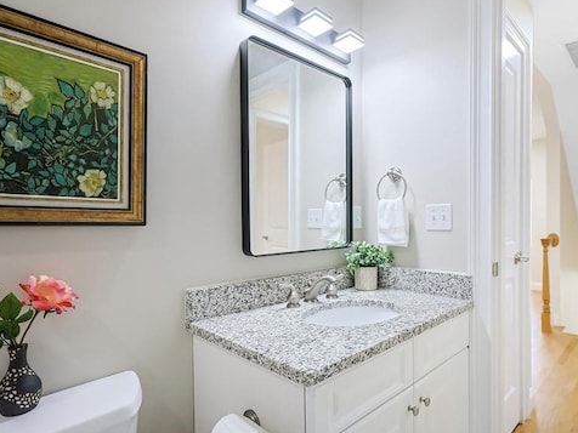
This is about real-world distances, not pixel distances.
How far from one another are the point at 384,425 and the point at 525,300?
1.52m

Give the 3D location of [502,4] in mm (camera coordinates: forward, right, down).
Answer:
(1451, 906, -898)

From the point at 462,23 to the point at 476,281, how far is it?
3.69 ft

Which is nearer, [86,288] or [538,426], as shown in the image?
[86,288]

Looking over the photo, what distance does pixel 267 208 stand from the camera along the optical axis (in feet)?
4.63

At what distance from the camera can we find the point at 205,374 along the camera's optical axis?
1.13m

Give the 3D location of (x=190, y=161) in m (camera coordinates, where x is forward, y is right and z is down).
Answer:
(1.21, -0.33, -0.18)

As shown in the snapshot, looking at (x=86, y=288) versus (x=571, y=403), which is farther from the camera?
(x=571, y=403)

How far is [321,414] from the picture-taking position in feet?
2.61

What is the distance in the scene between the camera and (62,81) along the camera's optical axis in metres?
0.97

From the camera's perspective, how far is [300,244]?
5.08ft

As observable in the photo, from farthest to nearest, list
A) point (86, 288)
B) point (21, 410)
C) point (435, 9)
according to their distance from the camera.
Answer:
point (435, 9) > point (86, 288) > point (21, 410)

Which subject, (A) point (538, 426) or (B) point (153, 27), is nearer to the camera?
(B) point (153, 27)

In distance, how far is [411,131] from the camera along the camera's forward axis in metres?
1.66

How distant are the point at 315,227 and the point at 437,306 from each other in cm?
63

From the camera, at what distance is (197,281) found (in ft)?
3.99

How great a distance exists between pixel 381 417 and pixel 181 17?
1424 millimetres

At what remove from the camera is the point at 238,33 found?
1.36 meters

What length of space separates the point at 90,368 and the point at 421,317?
1.04 meters

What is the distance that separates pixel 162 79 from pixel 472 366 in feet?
5.35

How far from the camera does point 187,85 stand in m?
1.22

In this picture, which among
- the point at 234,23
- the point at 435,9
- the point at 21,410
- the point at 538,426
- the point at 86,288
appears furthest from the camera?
the point at 538,426

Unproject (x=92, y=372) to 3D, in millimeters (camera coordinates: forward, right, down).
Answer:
(993, -548, 442)
